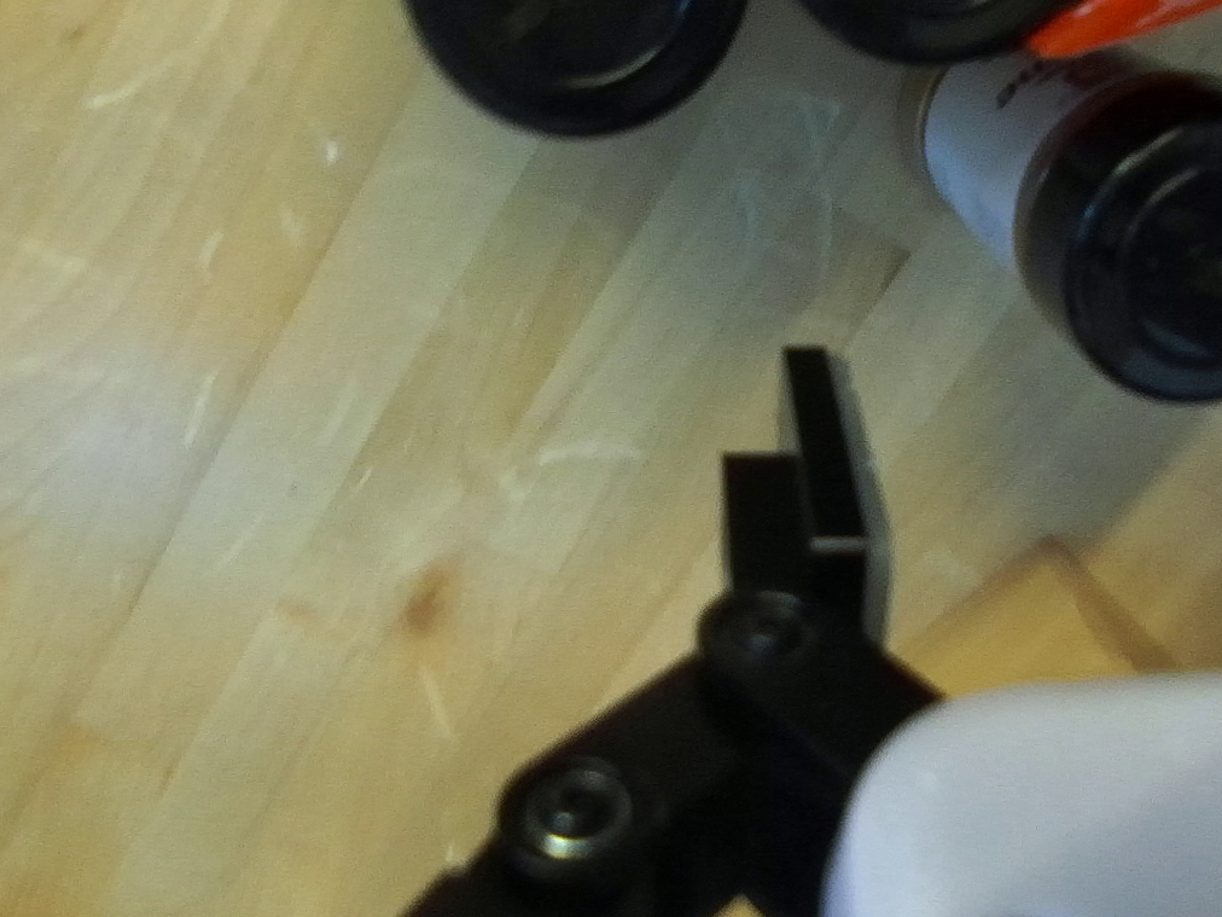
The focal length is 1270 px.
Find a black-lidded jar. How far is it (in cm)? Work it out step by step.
Position in the image: (1152, 187)
Edge pixels: (1076, 343), (1191, 74)
Span in pixels = √((1191 − 1076)² + (343 − 74)²) = 293 px
Physical span ≈ 4.2 cm
Distance = focal length × physical span / span in pixels = 1270 × 4.2 / 293 = 18.2 cm
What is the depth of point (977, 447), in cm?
31.0
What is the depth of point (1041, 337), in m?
0.299
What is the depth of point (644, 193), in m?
0.279
